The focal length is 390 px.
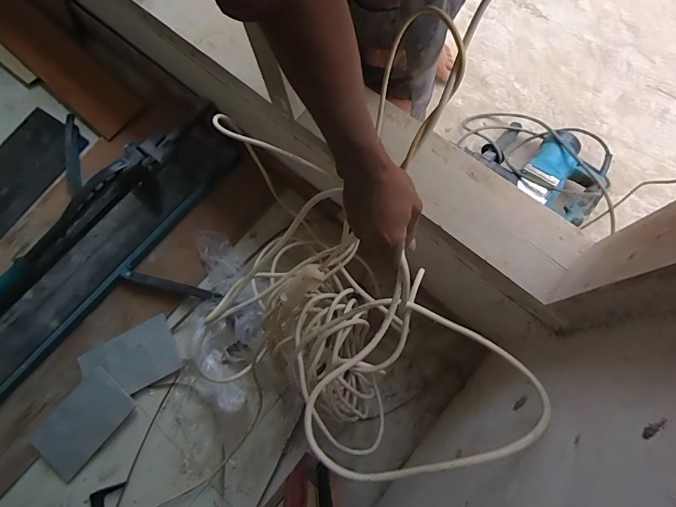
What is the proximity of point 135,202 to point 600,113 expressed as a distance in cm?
129.7

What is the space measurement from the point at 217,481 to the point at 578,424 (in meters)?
0.76

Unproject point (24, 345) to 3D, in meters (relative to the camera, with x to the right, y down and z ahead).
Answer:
(-0.731, 0.214, 0.918)

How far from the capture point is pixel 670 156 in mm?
1084

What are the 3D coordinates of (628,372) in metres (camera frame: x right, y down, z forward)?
(0.283, 0.116, 0.384)

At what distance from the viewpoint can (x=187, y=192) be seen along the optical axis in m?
0.99

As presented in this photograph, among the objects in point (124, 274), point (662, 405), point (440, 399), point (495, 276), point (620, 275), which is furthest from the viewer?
point (124, 274)

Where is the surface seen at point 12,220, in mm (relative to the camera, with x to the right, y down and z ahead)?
(-841, -86, 1020)

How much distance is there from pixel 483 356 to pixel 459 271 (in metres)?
0.28

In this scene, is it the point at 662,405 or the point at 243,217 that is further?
the point at 243,217

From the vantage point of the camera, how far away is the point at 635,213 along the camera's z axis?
40.38 inches

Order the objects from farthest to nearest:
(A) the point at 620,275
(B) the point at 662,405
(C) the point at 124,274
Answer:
(C) the point at 124,274, (A) the point at 620,275, (B) the point at 662,405

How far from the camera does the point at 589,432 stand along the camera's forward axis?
368 mm

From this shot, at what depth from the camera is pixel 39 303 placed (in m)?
0.94

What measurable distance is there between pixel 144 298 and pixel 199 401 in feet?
0.93

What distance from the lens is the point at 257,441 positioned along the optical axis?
0.87m

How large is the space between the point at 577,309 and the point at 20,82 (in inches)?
59.65

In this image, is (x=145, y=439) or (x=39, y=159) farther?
(x=39, y=159)

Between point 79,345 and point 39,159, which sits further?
point 39,159

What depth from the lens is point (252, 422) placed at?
87.7 centimetres

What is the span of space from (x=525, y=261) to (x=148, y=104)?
1074mm

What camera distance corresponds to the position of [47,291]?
0.95 meters

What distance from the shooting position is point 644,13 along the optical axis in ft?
3.99
